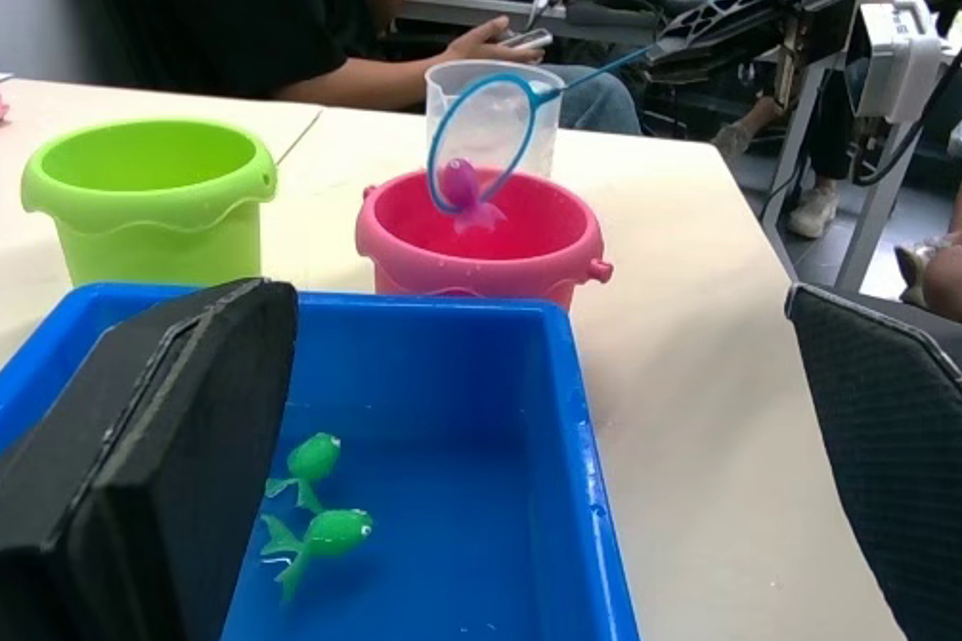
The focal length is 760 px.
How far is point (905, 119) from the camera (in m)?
0.30
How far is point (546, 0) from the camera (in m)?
1.21
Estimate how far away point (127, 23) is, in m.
0.94
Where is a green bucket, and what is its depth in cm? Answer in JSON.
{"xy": [152, 201], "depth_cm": 34.1}
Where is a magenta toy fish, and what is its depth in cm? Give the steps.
Position in the image: (458, 178)
Edge pixels: (444, 168), (484, 229)
Size in the image = √((484 - 444)² + (229 - 168)²) = 73 px
Physical size ≈ 3.7 cm
Distance from the camera = focal length × physical size / size in the image = 760 × 3.7 / 73 = 38.5 cm
